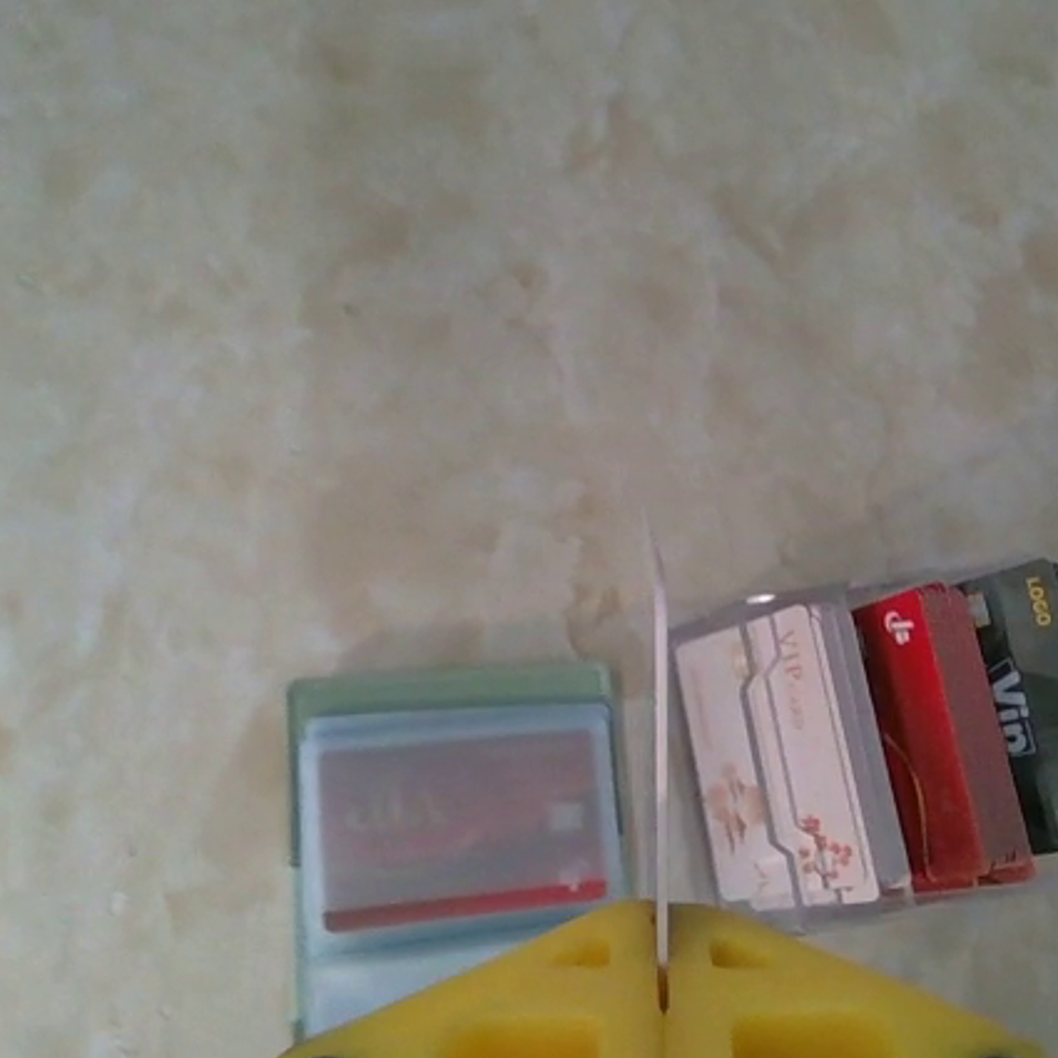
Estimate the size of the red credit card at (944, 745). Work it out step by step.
True size ≈ 8.8 cm
Edges: (910, 592), (976, 883)
Size in pixels = √((976 − 910)² + (883 − 592)²) = 298 px
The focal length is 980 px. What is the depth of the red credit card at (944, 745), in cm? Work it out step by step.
Distance from the camera = focal length × true size / size in pixels = 980 × 8.8 / 298 = 28.9 cm
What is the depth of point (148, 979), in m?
0.28
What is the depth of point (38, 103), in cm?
35.0
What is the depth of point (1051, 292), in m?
0.43
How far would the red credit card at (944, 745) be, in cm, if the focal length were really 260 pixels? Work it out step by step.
Distance from the camera = focal length × true size / size in pixels = 260 × 8.8 / 298 = 7.7 cm
